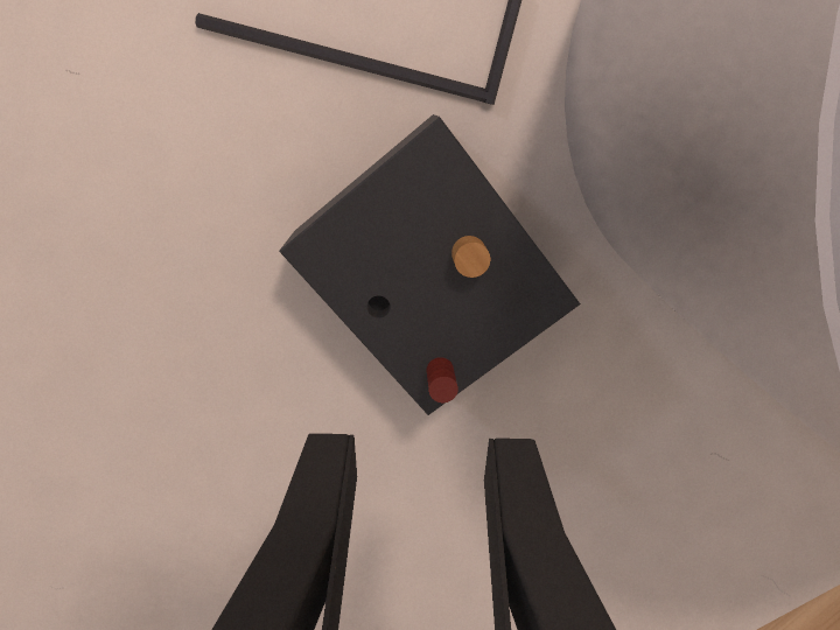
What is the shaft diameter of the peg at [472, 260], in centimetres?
~0.9 centimetres
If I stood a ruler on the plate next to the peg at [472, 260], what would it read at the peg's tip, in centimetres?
~0.8 centimetres
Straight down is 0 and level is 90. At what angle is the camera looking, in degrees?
~19 degrees
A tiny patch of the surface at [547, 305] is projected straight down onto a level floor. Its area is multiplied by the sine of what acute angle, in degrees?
~90 degrees
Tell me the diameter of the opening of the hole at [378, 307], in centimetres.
~0.6 centimetres
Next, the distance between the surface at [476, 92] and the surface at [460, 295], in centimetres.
~5.8 centimetres
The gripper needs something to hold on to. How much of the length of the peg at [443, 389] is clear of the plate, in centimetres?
~1.3 centimetres
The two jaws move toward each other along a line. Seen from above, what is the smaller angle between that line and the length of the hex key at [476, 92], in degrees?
~12 degrees
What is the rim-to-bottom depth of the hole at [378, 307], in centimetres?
~0.7 centimetres
